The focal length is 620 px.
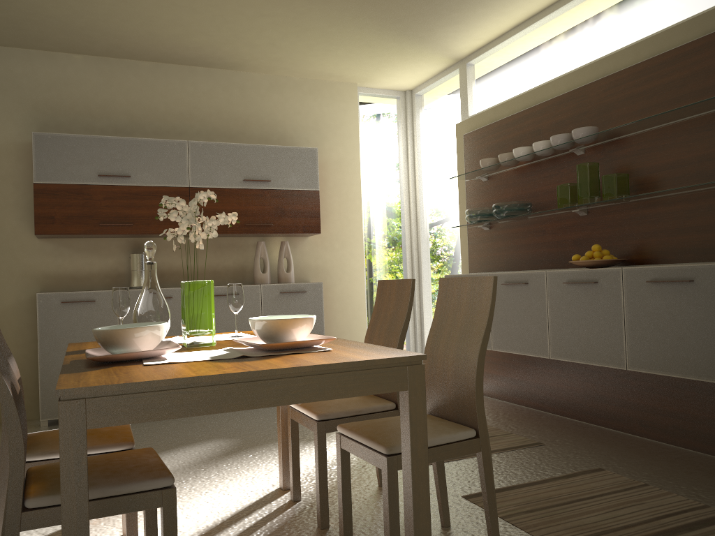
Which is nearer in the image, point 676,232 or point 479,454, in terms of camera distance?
point 479,454

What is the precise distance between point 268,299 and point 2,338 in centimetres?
310

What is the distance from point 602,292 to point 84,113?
4278 mm

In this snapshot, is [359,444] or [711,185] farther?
[711,185]

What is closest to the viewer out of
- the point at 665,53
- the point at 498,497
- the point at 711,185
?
the point at 498,497

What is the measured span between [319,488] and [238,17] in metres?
3.49

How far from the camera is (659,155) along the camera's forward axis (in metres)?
3.59

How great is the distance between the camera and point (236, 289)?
2.66m

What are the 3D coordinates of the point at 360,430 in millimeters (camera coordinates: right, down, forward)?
(11, 588, 2242)

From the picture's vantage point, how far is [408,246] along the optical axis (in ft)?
21.3

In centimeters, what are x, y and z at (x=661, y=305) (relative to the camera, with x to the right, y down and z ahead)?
(157, 19, 320)

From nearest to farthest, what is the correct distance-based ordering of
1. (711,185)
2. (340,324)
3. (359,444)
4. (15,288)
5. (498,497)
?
(359,444), (498,497), (711,185), (15,288), (340,324)

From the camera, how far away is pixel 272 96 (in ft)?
19.2

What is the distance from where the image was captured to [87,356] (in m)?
1.86

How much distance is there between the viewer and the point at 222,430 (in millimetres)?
4362

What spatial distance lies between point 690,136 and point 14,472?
11.5 ft

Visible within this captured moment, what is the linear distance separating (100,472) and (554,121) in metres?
3.71

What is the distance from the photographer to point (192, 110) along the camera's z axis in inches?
218

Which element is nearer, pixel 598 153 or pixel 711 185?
pixel 711 185

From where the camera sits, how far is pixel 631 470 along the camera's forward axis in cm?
316

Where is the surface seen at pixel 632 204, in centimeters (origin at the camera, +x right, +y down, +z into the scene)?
(167, -39, 377)

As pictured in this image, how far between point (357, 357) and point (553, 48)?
364cm

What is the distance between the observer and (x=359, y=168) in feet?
20.3
